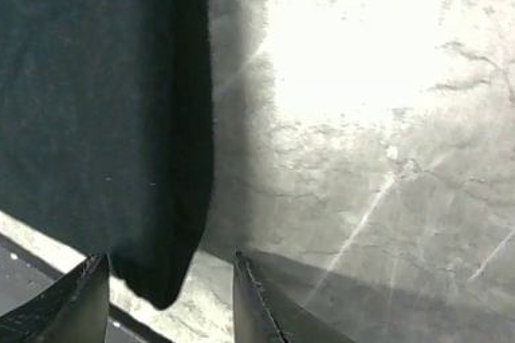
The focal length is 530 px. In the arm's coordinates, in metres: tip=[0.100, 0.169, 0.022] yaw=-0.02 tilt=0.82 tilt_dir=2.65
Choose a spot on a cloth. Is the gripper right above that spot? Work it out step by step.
Cloth: at (14, 28)
Spot straight below the gripper: (198, 248)
Offset right in the image: about -0.076 m
Offset up in the image: about 0.053 m
Image right, in the arm's axes = (cos(yaw), sin(yaw)) = (cos(-0.02), sin(-0.02)) = (1.000, -0.020)
Image up, in the arm's axes = (-sin(yaw), cos(yaw)) = (0.020, 1.000)
Move = offset right * image right + offset up * image up = -0.076 * (1.000, -0.020) + 0.053 * (0.020, 1.000) = (-0.075, 0.055) m
Goal = tip + move = (0.100, 0.169) + (-0.075, 0.055) = (0.025, 0.224) m
Distance to move = sqrt((-0.075)^2 + 0.055^2) = 0.093 m
Lined up (within 0.02 m)? 0.093 >= 0.02, so no
